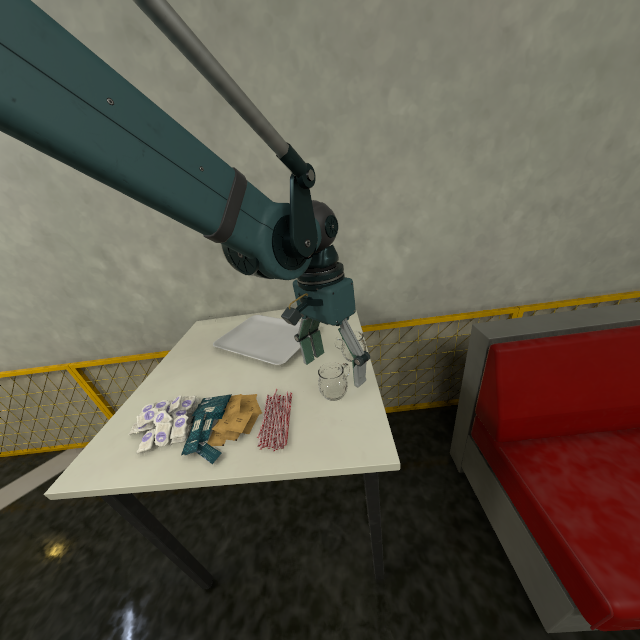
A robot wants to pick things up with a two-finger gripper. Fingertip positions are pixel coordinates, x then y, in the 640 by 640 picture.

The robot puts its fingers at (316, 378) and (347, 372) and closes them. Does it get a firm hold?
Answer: No

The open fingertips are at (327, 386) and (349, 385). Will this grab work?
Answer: No

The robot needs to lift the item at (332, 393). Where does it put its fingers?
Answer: [[316, 387], [349, 383]]

